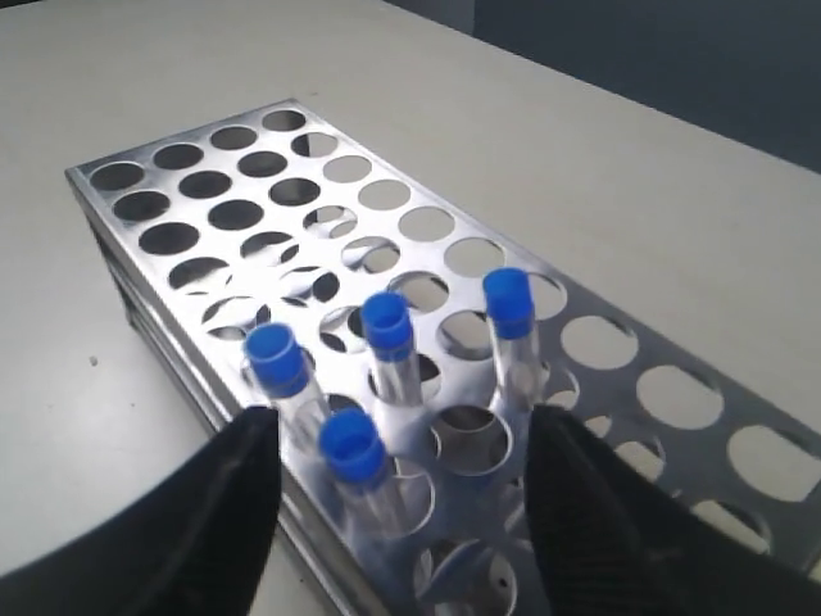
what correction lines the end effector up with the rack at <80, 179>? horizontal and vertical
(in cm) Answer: left by 13 cm, up by 2 cm
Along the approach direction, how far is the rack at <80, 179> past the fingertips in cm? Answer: approximately 16 cm
